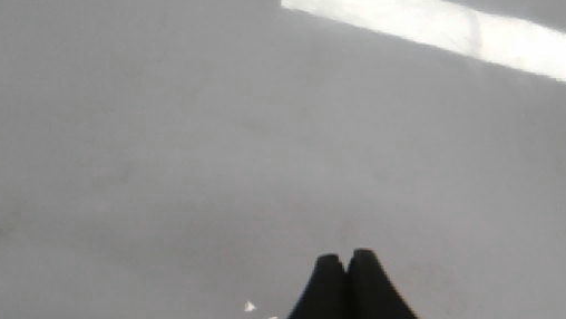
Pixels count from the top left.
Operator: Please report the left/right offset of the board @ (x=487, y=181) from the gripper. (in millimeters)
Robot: It comes to 51 millimetres right.
